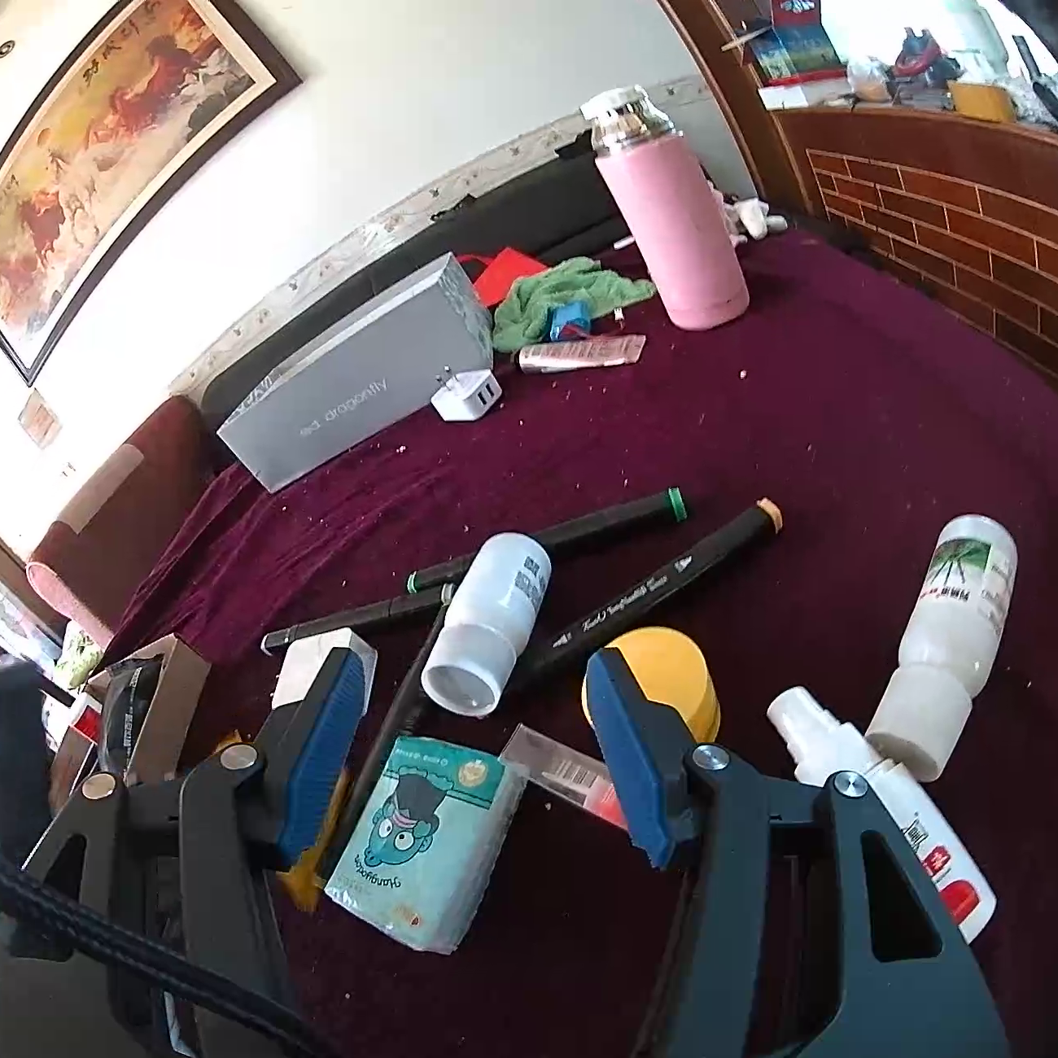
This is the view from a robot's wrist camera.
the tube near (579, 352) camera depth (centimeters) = 35.3
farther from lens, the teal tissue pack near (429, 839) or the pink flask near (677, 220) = pink flask
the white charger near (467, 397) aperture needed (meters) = 0.054
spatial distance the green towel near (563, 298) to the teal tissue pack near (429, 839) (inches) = 17.6
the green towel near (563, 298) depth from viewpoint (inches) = 17.0
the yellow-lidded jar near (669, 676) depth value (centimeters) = 13.1
